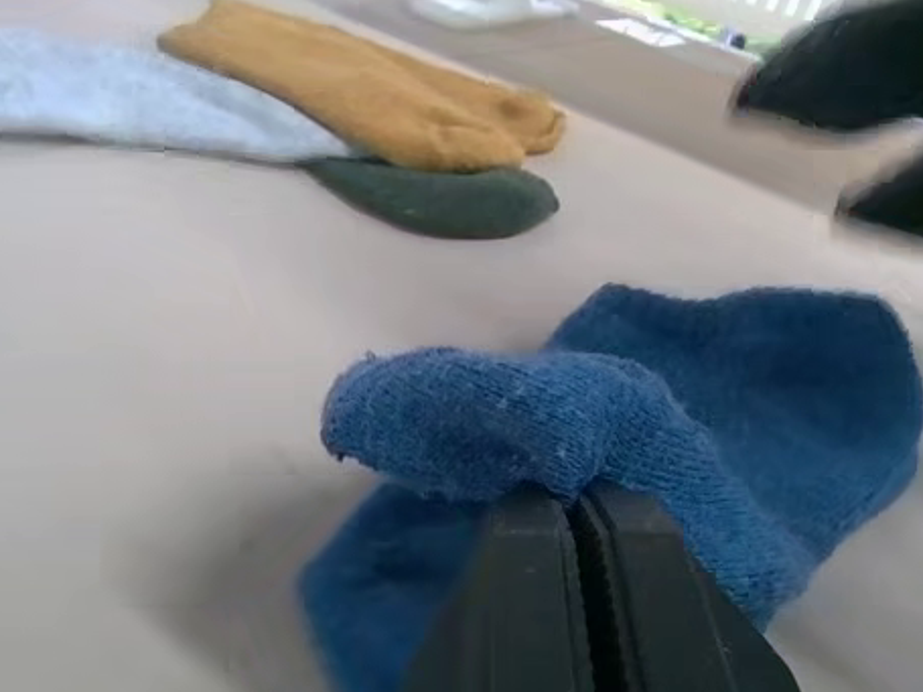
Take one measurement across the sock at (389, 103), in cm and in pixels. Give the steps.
Physical size: about 16.3 cm
Opposite edges: (167, 32), (536, 151)
Size in the image = sqrt((536 - 167)^2 + (151 - 32)^2) = 388 px
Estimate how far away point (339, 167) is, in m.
0.277
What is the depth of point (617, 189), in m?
0.335
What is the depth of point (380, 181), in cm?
27.1
